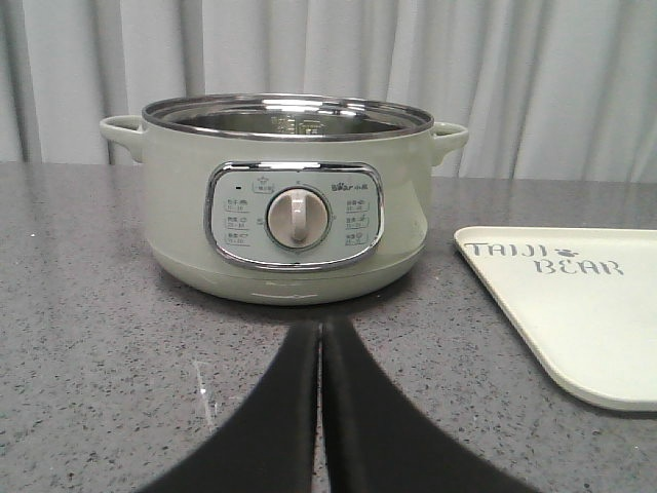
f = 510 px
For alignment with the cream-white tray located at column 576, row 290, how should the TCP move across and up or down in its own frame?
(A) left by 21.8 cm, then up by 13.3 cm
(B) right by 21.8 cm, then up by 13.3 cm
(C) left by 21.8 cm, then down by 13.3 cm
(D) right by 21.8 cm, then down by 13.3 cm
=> D
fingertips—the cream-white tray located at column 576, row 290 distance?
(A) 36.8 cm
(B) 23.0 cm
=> A
